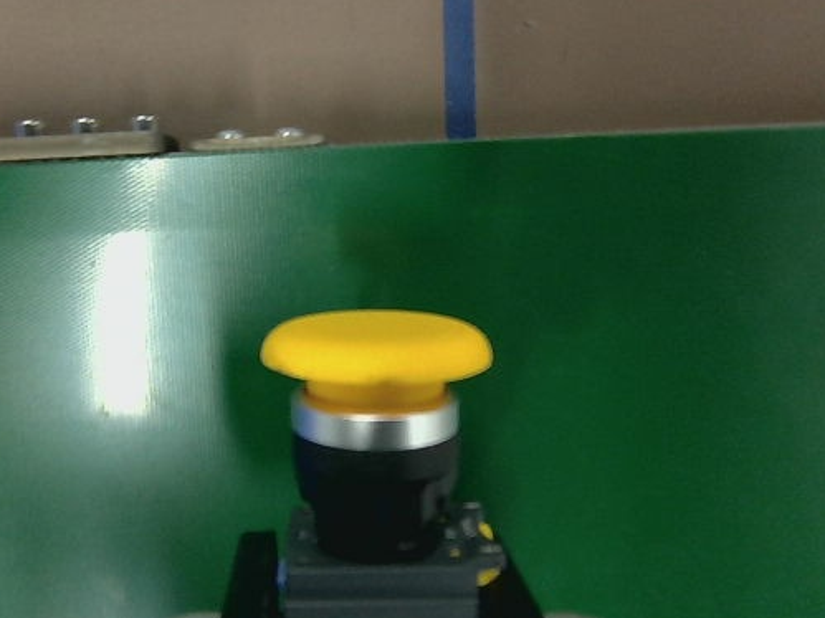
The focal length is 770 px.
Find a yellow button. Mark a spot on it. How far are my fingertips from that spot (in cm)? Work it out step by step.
Where the fingertips would meet: at (381, 577), depth: about 16.0 cm
Yellow button: at (362, 361), depth: about 13.8 cm
Forward = object depth - fingertip depth = 13.8 - 16.0 = -2.2 cm
Right of the fingertips: about -0.5 cm
Down from the fingertips: about -4.7 cm
Distance = sqrt(forward^2 + right^2 + down^2) = sqrt((-2.2)^2 + (-0.5)^2 + (-4.7)^2) = 5.2 cm
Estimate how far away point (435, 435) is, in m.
0.136
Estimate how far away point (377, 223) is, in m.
0.188
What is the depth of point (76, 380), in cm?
19.2
